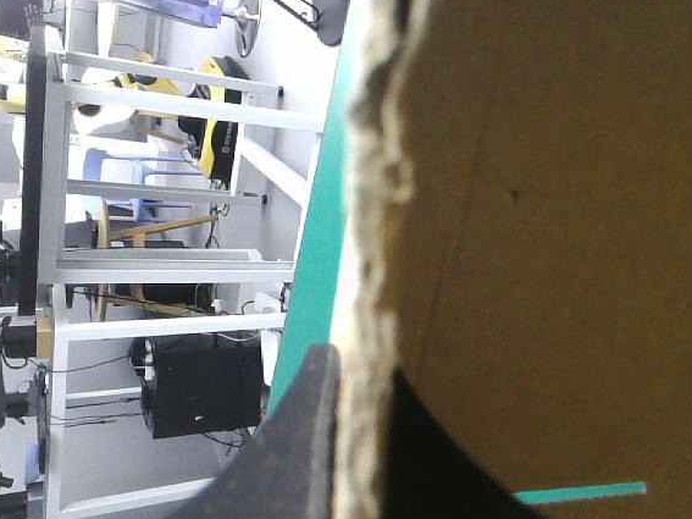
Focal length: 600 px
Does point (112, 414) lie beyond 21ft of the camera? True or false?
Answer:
False
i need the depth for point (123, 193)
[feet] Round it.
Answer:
9ft
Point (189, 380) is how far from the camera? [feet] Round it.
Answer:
8ft
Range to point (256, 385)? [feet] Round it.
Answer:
8ft
